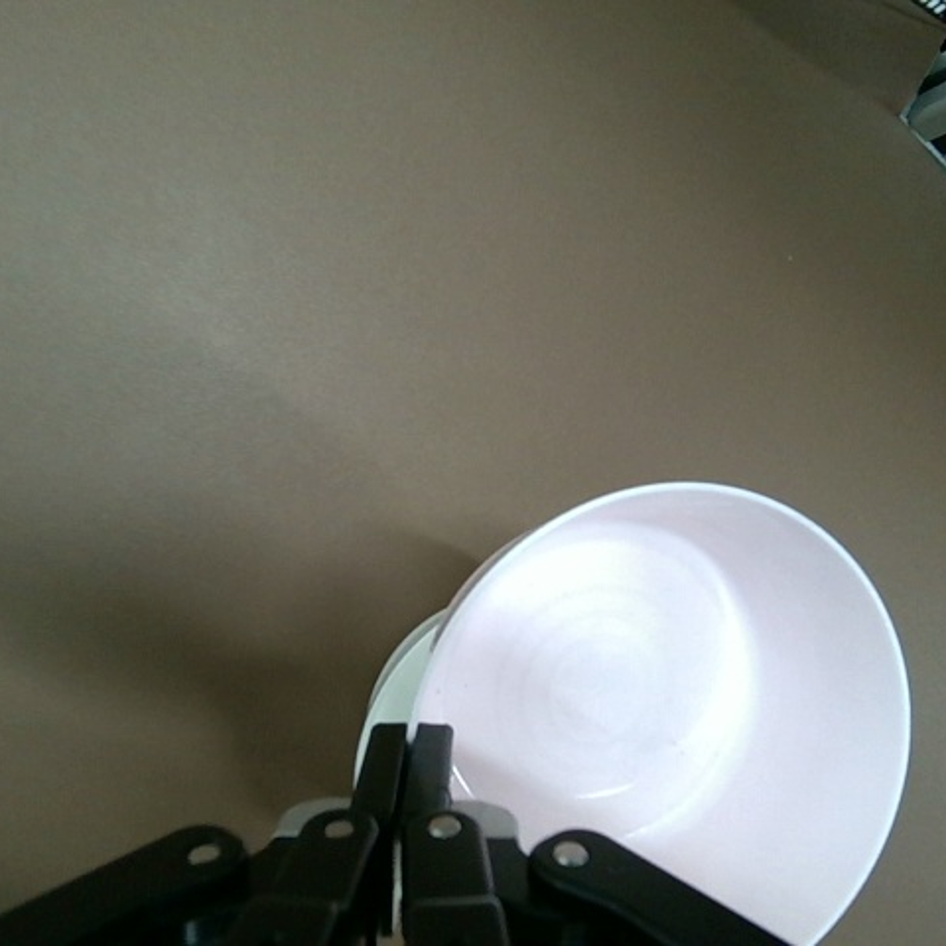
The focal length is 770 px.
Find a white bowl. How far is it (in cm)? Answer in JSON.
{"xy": [669, 675], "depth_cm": 20.6}
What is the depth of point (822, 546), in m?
0.166
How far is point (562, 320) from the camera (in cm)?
29.4
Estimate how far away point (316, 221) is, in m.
0.266
